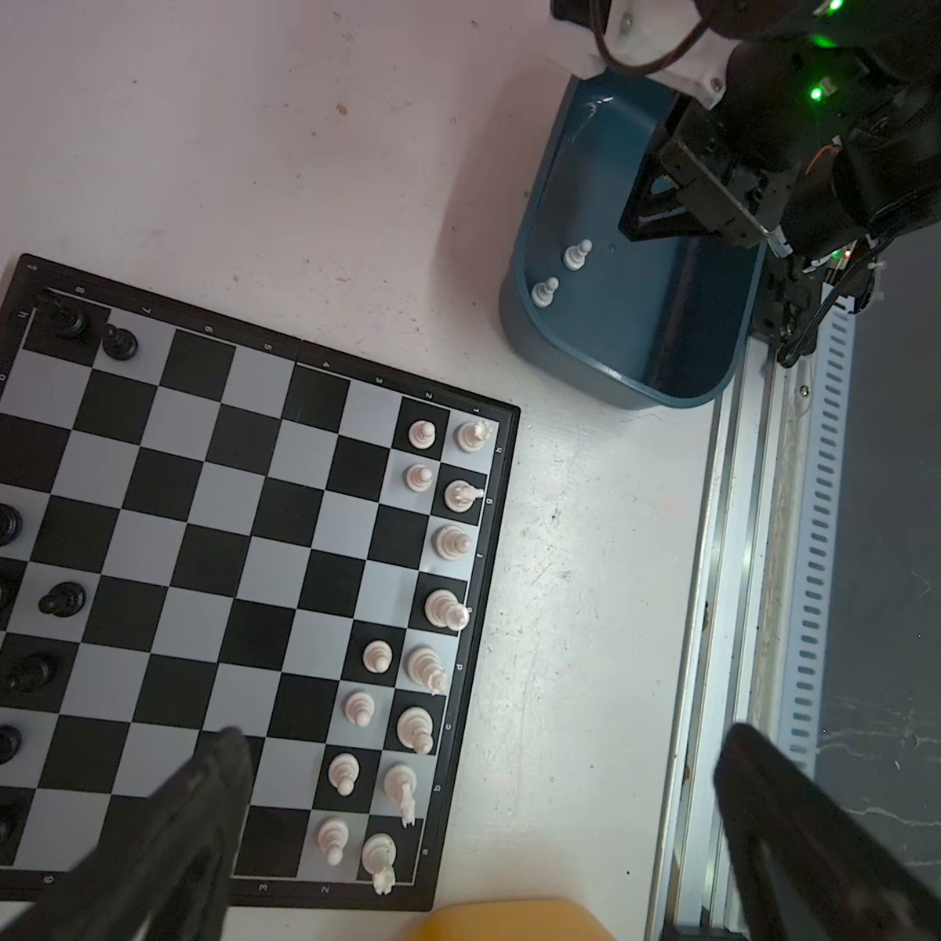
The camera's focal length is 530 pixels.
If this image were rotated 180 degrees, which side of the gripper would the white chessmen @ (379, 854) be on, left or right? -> Right
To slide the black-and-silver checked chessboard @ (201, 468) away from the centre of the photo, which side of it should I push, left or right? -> Right
